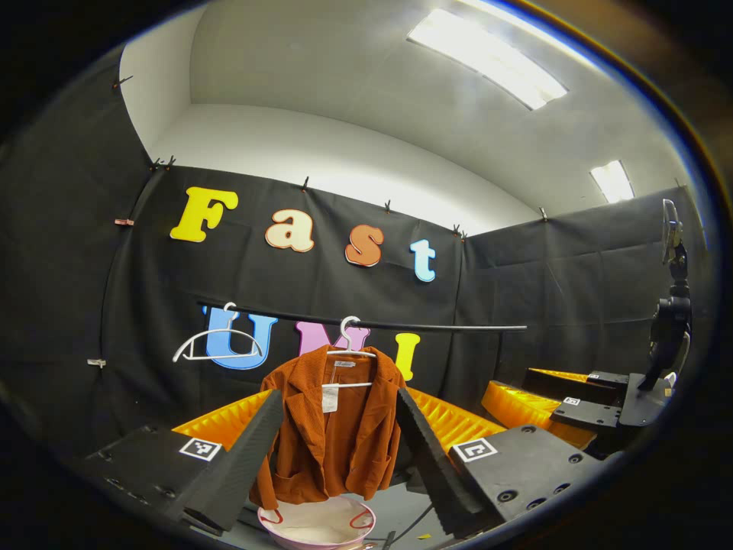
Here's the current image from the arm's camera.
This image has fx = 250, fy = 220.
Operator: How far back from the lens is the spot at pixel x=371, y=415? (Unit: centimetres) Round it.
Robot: 53
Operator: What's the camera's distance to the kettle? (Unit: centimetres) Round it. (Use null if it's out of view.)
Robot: null
